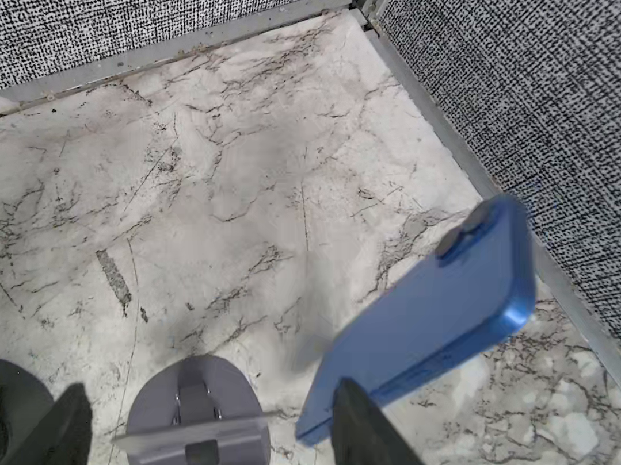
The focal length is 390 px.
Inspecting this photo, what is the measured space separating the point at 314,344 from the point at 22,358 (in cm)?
18.7

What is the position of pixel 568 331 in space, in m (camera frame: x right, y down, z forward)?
(0.174, 0.062, 0.342)

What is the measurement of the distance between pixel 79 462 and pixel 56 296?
7.27 inches

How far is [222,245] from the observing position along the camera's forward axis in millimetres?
274

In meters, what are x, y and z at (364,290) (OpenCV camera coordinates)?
(0.034, 0.037, 0.300)

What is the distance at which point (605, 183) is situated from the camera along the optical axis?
1.196 ft

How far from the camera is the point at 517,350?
0.324 m

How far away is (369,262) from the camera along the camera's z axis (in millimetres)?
309

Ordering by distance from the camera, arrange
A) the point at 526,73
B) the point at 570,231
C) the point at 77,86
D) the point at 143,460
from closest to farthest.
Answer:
the point at 143,460
the point at 77,86
the point at 526,73
the point at 570,231

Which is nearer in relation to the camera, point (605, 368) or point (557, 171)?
point (605, 368)

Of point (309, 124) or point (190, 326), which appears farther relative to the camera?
point (309, 124)

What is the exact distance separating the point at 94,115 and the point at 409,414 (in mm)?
298

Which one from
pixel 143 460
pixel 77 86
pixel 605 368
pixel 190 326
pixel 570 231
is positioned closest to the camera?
pixel 143 460

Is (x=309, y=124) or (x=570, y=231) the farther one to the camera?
(x=570, y=231)

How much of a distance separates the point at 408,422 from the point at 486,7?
12.55 inches

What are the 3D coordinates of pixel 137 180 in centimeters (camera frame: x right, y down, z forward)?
(-12.9, -3.6, 26.6)

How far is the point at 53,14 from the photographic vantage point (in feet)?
0.812

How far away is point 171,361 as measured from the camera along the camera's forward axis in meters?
0.241

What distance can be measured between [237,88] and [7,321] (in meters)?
0.239

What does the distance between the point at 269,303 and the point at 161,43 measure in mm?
242

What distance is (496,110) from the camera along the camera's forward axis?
15.82 inches

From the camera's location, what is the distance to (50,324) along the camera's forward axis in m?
0.221

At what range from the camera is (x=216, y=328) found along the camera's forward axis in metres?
0.257
